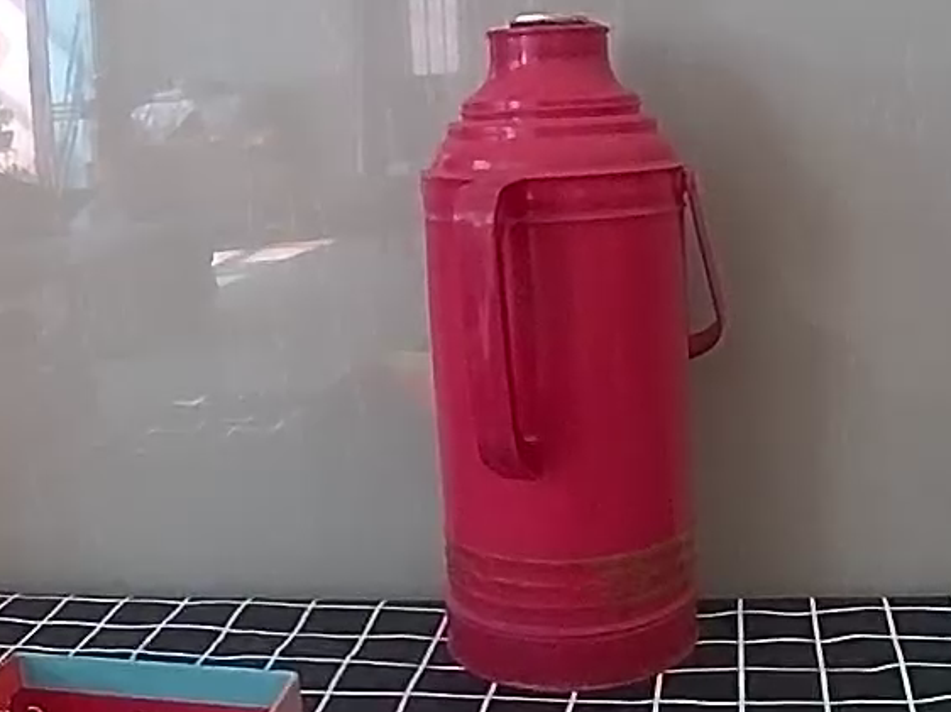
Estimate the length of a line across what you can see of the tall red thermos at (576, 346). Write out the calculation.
True size ≈ 36.5 cm
Edge pixels: (559, 17), (595, 689)
Size in the image = √((595 - 559)² + (689 - 17)²) = 673 px
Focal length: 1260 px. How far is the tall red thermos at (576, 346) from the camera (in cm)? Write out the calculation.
Distance from the camera = focal length · true size / size in the image = 1260 · 36.5 / 673 = 68.3 cm
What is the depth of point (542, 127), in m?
0.614
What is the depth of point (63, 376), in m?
0.822
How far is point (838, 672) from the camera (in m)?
0.705
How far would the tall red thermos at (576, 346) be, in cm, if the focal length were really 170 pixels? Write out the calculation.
Distance from the camera = focal length · true size / size in the image = 170 · 36.5 / 673 = 9.2 cm
